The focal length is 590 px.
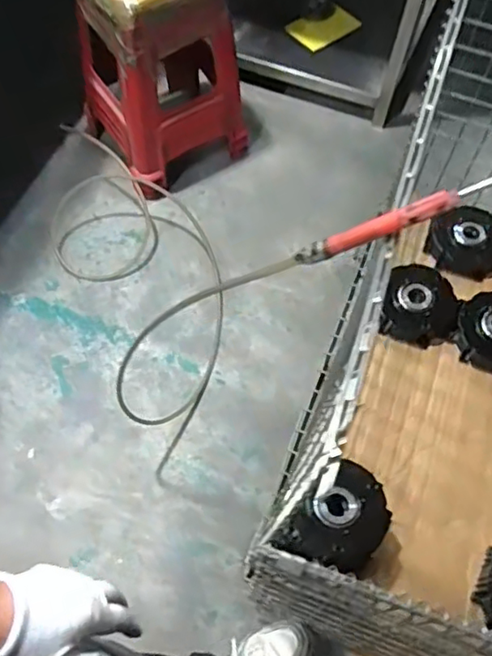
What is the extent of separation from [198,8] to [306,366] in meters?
0.844

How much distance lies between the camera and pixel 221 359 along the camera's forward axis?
1.472 meters

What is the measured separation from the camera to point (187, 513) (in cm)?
128.9

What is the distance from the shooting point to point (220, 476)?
52.44 inches

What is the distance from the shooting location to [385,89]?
5.976 ft

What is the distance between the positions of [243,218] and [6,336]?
0.739 metres

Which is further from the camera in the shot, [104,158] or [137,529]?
[104,158]

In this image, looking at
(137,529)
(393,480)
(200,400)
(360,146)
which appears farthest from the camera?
(360,146)

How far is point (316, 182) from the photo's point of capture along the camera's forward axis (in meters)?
1.743

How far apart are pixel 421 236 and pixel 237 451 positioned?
2.169 ft

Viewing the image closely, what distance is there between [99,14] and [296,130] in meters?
0.653

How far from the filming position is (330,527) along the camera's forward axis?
0.958 metres

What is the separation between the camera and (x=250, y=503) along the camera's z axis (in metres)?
1.298

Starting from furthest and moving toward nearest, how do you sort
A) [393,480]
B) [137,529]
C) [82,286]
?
[82,286], [137,529], [393,480]

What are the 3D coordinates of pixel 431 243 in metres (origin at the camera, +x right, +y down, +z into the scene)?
(0.430, -0.193, 1.393)

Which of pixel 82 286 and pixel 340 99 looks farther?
pixel 340 99

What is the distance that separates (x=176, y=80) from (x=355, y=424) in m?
1.214

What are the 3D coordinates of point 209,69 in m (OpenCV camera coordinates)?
(-0.112, -0.780, 1.844)

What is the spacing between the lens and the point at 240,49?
1.871 meters

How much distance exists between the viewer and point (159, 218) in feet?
5.457

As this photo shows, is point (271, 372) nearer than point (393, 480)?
No

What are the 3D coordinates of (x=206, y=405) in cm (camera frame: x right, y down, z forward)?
(-9.7, 19.0, 141.2)

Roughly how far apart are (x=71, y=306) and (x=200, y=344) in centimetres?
35.9
